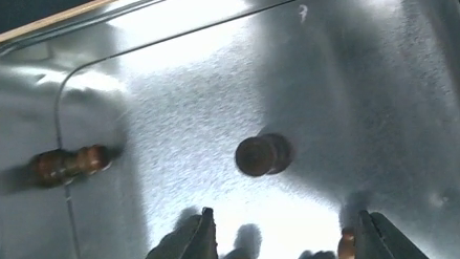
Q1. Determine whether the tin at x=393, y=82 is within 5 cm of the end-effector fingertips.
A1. No

